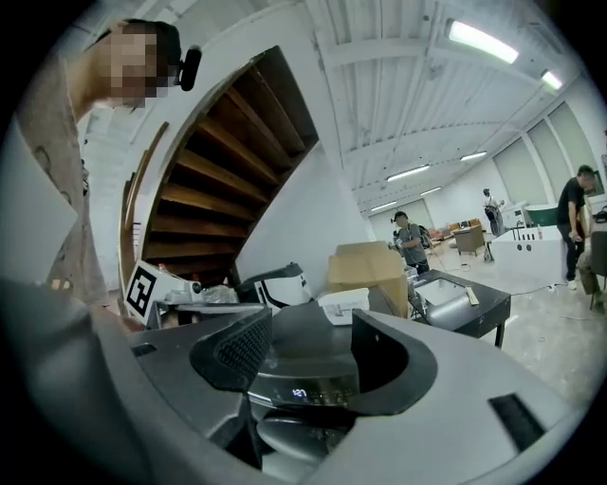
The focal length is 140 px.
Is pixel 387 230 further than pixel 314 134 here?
Yes

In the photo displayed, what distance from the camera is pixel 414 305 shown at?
0.851 metres

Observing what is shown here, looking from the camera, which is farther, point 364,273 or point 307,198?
point 307,198

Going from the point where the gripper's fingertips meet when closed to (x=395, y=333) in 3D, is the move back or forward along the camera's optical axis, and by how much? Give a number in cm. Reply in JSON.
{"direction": "back", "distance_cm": 5.4}

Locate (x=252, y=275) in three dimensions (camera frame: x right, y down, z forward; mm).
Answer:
(-789, 479, 1911)

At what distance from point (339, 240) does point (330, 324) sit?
131.2 cm

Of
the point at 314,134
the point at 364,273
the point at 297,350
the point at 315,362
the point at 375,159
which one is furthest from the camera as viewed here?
the point at 375,159

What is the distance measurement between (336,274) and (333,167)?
56.61 inches

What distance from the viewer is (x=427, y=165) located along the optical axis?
2657 mm

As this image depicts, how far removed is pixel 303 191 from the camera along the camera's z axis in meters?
1.761

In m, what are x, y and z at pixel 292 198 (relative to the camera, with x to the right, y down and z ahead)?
(-0.206, -0.549, 1.779)

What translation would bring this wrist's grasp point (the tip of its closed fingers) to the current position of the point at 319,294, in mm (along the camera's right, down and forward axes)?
(136, 606, 1607)

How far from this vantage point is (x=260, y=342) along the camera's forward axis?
3.05 inches

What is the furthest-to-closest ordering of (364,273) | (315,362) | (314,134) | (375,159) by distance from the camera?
1. (375,159)
2. (314,134)
3. (364,273)
4. (315,362)

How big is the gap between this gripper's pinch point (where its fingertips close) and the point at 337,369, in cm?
27.4

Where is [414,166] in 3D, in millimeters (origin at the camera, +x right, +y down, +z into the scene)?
(2904, -2059, 3118)

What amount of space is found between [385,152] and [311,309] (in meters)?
2.827

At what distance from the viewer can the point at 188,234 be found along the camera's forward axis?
3.686ft

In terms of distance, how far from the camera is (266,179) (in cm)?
155.1

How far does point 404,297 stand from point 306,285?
3.170 feet

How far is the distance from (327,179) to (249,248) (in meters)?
1.400

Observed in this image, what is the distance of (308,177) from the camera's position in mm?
1749

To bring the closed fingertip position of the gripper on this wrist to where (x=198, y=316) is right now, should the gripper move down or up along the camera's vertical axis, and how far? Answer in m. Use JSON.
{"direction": "down", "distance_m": 0.033}

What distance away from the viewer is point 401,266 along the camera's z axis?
913 mm

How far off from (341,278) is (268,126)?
1.530 meters

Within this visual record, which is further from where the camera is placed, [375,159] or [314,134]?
[375,159]

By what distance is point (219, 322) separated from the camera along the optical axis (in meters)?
0.061
